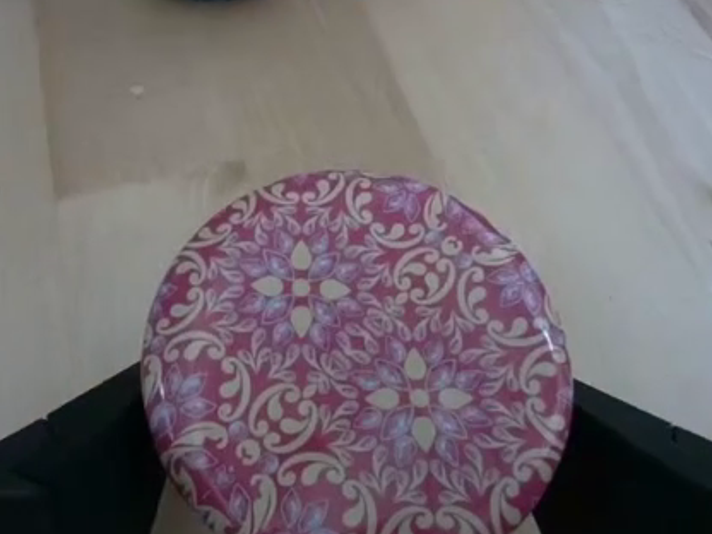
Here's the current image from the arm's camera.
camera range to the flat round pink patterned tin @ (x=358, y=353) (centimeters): 7.9
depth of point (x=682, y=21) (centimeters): 18.1
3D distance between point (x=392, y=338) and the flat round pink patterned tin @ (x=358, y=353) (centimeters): 0.5
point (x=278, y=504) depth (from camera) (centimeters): 7.0
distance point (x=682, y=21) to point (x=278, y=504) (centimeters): 18.6
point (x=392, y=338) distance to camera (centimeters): 8.0
